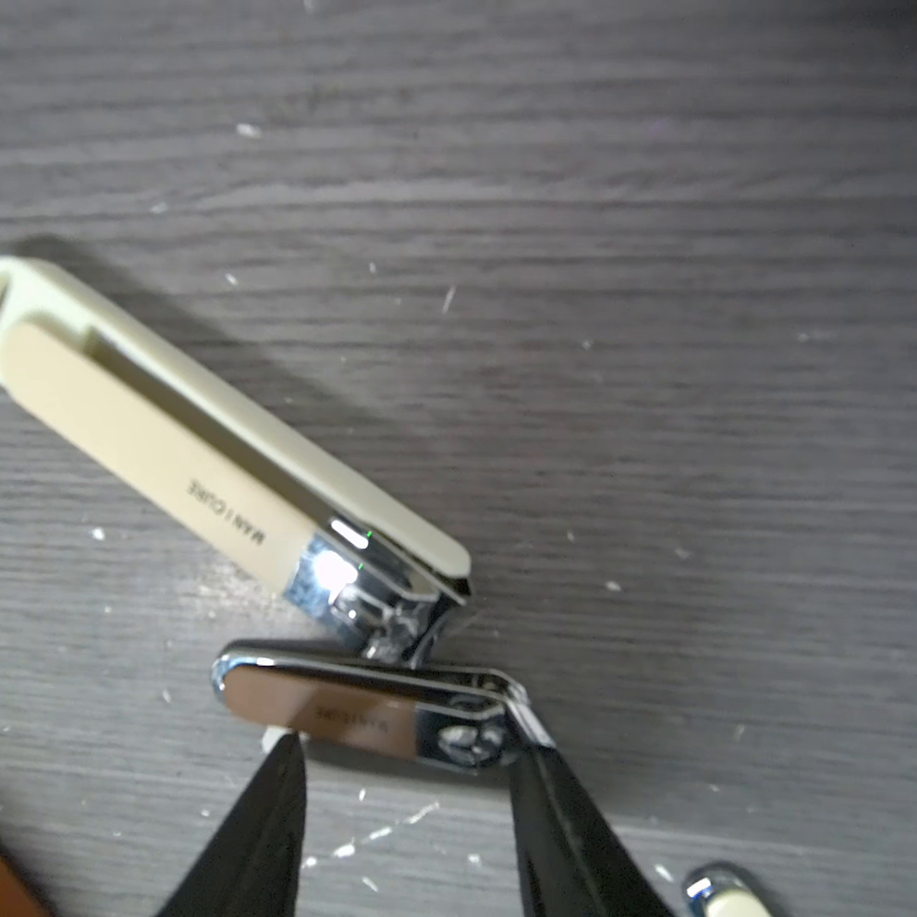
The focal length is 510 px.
In the picture, is moving to the cream clipper at pixel x=189, y=445 from the centre a move away from or towards the right edge?

Away from.

To wedge a folded napkin into the gap between the small chrome clipper at pixel x=349, y=712 and the cream clipper at pixel x=189, y=445, which side of the small chrome clipper at pixel x=349, y=712 should it go against, from the camera's view: left or right?

Left.

A scanner reads this picture one horizontal line at a time, beginning with the top line. Which of the small chrome clipper at pixel x=349, y=712 or the cream clipper at pixel x=189, y=445 does it reach first?

The cream clipper.

